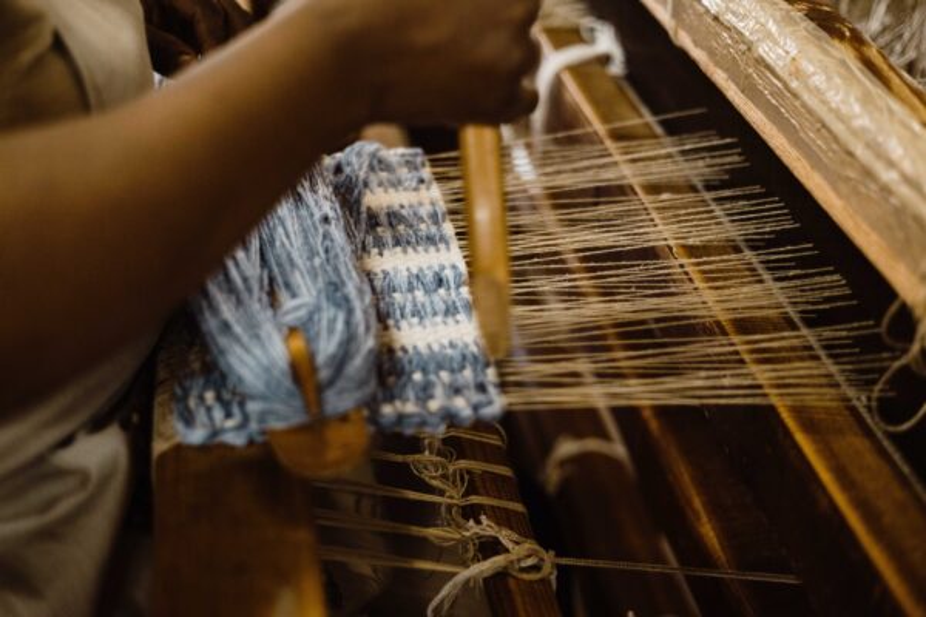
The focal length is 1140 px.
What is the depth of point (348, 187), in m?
0.893
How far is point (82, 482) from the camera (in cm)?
72.5
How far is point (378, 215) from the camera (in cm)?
87.5
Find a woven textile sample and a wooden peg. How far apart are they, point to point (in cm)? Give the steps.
Woven textile sample: pixel (344, 310), depth: about 70.3 cm
Wooden peg: pixel (488, 233), depth: about 67.4 cm
Gap across the image: about 9.9 cm
Depth gap = 70.3 - 67.4 = 2.9 cm
Straight-line distance = sqrt(gap across the image^2 + depth gap^2) = sqrt(9.9^2 + 2.9^2) = 10.3 cm
